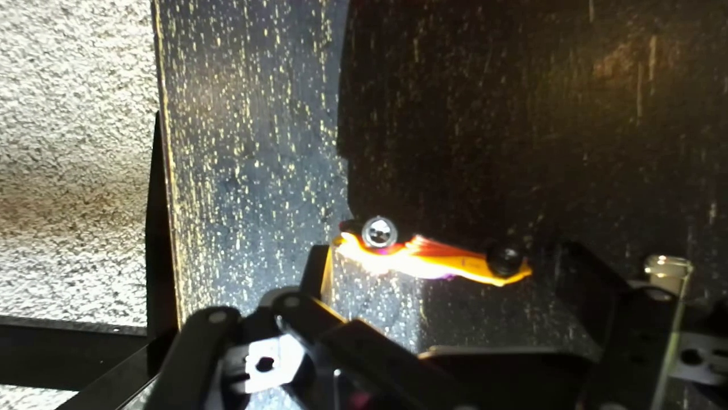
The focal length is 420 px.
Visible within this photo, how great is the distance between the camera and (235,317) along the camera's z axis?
0.356 feet

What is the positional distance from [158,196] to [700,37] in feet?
1.547

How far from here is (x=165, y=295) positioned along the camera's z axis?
0.467 meters

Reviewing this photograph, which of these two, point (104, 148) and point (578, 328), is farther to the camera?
point (104, 148)

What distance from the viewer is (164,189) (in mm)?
458

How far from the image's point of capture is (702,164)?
0.165 meters

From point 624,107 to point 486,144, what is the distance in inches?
2.15

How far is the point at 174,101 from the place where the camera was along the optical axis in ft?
0.575

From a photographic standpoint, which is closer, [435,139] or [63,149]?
[435,139]

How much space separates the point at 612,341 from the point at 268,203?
0.132 m

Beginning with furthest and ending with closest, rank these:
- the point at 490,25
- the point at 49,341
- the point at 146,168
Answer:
the point at 146,168, the point at 49,341, the point at 490,25

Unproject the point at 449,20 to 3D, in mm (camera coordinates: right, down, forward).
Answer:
(32, -74, 165)

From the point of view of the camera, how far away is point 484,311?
0.176 m

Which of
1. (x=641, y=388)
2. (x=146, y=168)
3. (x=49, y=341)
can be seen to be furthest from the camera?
(x=146, y=168)

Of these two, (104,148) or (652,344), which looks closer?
(652,344)

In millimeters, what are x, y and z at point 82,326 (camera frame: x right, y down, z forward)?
(-361, 150, 528)

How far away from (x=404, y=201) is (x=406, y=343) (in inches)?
2.40

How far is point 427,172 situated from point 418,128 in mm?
18

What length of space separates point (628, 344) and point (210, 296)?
0.156m

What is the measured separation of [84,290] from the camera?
2.053 ft

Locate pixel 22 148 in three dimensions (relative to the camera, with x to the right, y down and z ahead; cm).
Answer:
(-50.4, -8.6, 61.0)

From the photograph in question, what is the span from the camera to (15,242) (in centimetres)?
62.6

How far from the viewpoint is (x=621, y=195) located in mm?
168
